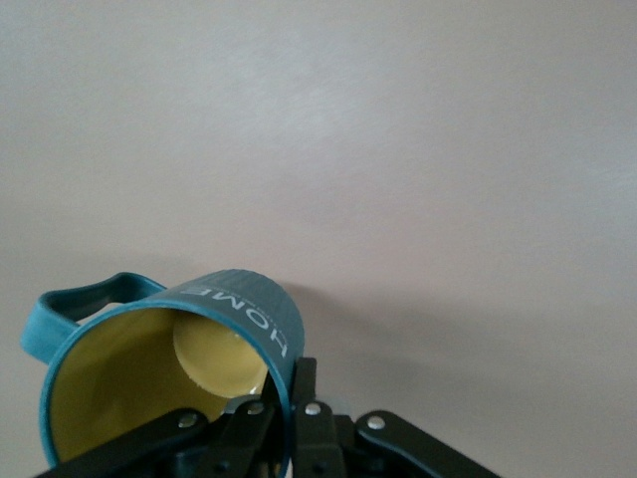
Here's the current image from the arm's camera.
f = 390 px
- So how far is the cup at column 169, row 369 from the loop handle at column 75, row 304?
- 5.5 centimeters.
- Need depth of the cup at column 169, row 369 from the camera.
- 19.4 centimeters.
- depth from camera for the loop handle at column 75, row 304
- 17.1 centimeters.
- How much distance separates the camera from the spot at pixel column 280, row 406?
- 12.6 centimeters.
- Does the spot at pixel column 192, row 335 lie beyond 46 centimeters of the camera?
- No.
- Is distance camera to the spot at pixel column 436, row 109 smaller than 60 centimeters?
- Yes.
